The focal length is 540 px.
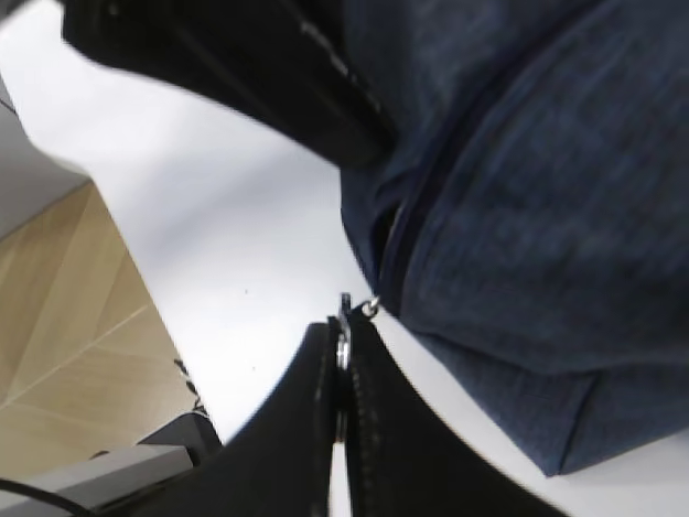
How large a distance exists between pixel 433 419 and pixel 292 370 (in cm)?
2.6

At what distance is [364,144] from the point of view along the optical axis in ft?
0.421

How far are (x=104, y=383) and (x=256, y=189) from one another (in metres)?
0.940

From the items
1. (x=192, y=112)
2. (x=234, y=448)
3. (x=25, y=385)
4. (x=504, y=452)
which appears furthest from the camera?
(x=25, y=385)

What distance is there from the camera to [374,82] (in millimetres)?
121

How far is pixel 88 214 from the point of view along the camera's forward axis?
4.080 feet

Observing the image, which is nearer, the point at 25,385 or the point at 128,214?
the point at 128,214

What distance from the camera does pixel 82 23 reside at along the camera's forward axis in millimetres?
116

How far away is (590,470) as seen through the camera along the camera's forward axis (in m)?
0.213

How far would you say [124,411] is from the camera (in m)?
1.049

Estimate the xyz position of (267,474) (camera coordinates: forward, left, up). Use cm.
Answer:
(6.6, 0.9, -2.6)

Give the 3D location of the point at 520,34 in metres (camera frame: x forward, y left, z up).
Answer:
(0.092, -0.030, 0.038)

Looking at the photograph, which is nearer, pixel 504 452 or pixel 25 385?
pixel 504 452

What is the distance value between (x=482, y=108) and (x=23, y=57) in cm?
37.8

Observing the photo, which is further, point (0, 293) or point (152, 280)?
point (0, 293)

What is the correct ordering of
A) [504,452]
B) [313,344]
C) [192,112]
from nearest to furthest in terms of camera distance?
[313,344] → [504,452] → [192,112]

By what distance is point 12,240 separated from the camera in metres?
1.278

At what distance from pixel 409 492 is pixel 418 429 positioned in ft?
0.051

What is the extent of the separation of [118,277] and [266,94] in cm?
113.6

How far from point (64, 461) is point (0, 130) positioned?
26.54 inches

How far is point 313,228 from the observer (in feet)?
0.898

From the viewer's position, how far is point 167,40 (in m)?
0.117

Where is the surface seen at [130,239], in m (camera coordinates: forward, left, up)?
(0.295, 0.116, 0.010)
